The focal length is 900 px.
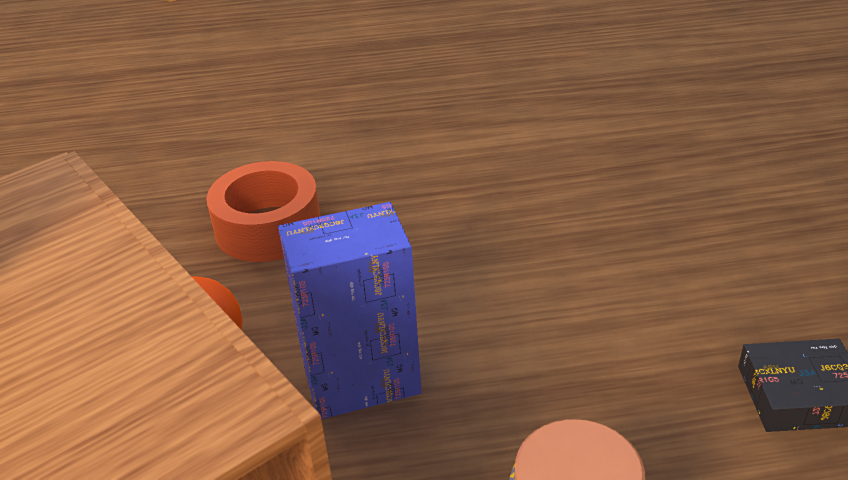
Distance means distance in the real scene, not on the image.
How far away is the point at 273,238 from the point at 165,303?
0.44 metres

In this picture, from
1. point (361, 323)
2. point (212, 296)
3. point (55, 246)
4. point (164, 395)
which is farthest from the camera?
point (212, 296)

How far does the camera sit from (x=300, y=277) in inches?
25.65

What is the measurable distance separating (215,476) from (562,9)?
1112 mm

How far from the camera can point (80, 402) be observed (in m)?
0.41

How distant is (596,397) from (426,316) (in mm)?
177

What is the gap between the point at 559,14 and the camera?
1334mm

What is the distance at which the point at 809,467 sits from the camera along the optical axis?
27.14 inches

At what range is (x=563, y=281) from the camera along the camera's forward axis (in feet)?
2.85

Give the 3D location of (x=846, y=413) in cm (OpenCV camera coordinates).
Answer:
(33.1, 13.6, 70.6)

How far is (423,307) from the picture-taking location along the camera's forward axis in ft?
2.79

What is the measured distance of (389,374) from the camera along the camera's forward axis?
0.74m

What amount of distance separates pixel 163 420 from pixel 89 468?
0.04 meters

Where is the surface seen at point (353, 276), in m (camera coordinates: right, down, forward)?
(-0.052, 0.027, 0.665)

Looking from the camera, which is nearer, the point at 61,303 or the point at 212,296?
the point at 61,303

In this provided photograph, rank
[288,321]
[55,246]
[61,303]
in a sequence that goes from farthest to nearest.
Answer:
[288,321] > [55,246] > [61,303]

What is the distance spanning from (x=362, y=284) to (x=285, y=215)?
0.24 metres

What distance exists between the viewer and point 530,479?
20.18 inches

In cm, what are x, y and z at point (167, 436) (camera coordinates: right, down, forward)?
(-11.1, 8.5, 38.8)

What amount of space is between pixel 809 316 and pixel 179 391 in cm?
61.6

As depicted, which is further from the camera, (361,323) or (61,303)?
(361,323)

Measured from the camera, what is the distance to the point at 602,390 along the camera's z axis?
75.9 centimetres
